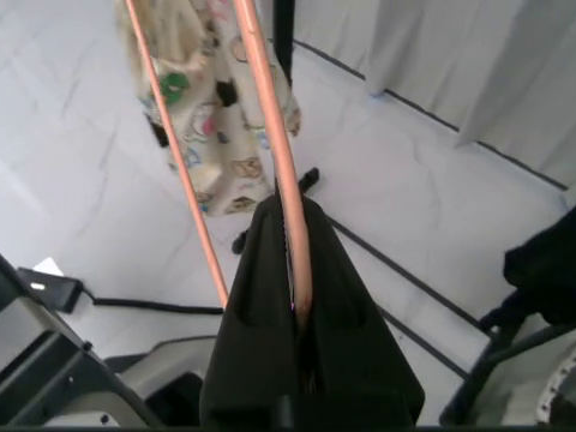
the spot at (x=300, y=65) z distance from camera - 1.70 metres.
camera range to the spot at (x=229, y=240) - 1.26 metres.
lens-to-spot at (x=462, y=113) distance - 1.46 metres.
